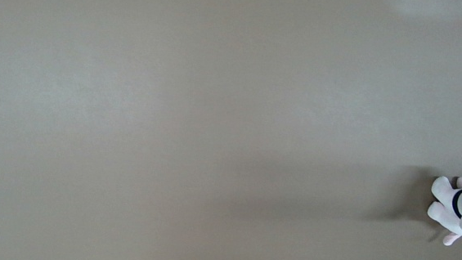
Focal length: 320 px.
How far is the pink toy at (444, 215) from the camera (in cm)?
68.3
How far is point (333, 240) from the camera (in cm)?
68.4
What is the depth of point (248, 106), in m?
0.636
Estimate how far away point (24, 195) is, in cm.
63.1
